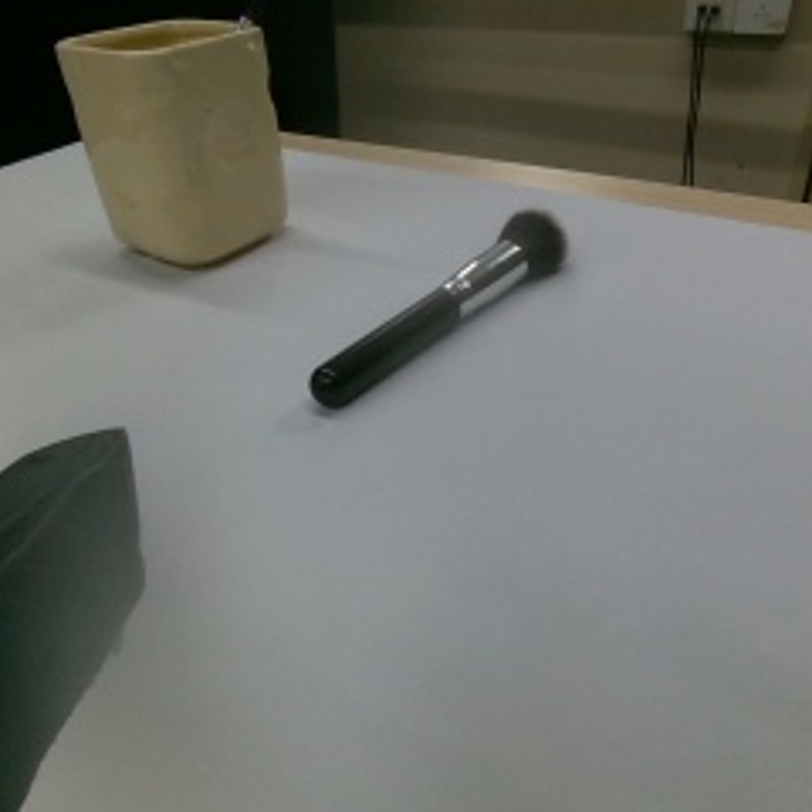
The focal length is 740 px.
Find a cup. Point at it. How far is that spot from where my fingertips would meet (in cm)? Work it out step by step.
Where the fingertips would meet: pixel (483, 447), depth ≈ 11.2 cm
Cup: pixel (174, 109), depth ≈ 34.1 cm
Ahead = object depth − fingertip depth = 34.1 − 11.2 = 22.9 cm
Right of the fingertips ≈ -12.6 cm
Down from the fingertips ≈ -14.4 cm
Straight-line distance = √(ahead² + right² + down²) = √(22.9² + (-12.6)² + (-14.4)²) = 29.8 cm
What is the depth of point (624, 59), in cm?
139.7
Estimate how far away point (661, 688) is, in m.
0.18
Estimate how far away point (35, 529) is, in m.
0.07
